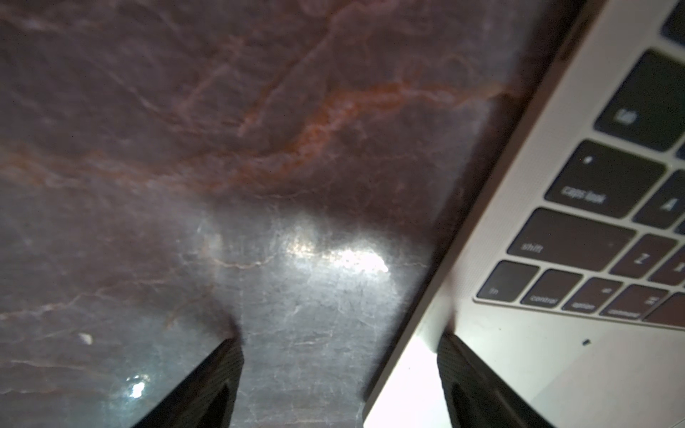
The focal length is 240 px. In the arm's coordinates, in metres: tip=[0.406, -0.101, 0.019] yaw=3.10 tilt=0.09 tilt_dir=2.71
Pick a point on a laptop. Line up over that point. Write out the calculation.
Laptop: at (557, 290)
Where the gripper would land: (339, 333)
Gap right in the image ≈ 0.079 m
Gap up in the image ≈ 0.024 m
Image right, in the arm's axes = (cos(yaw), sin(yaw)) = (cos(3.10), sin(3.10)) = (-0.999, 0.042)
Image up, in the arm's axes = (-sin(yaw), cos(yaw)) = (-0.042, -0.999)
Move = gap right * image right + gap up * image up = 0.079 * (-0.999, 0.042) + 0.024 * (-0.042, -0.999) = (-0.080, -0.021) m
Target = tip + move = (0.406, -0.101) + (-0.080, -0.021) = (0.326, -0.122) m
Distance to move = sqrt((-0.080)^2 + (-0.021)^2) = 0.083 m
Lined up before moving (within 0.02 m)? 0.083 >= 0.02, so no
